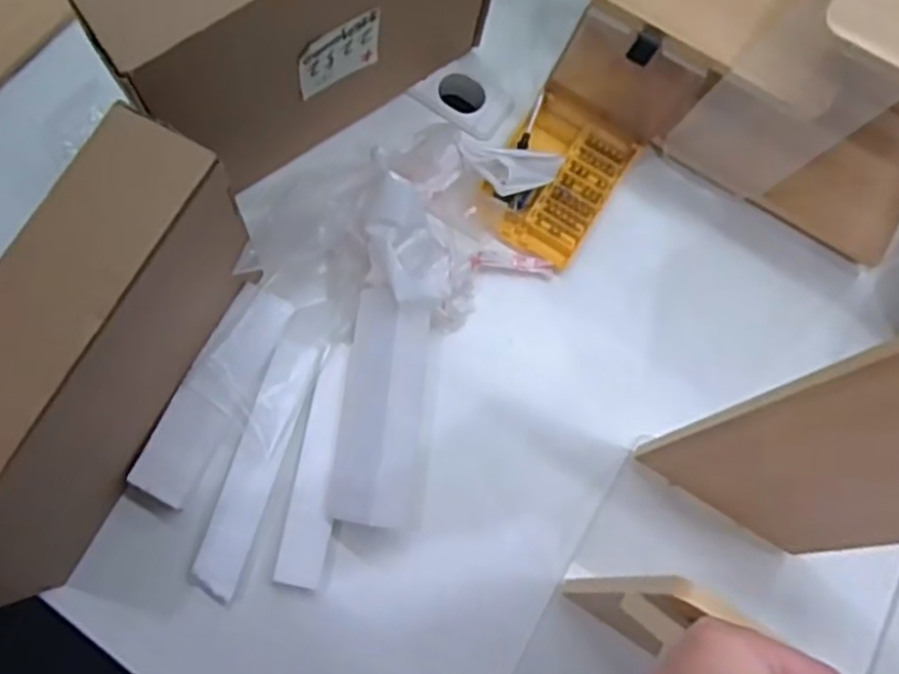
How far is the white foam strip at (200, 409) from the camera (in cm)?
68.8
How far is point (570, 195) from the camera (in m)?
0.722
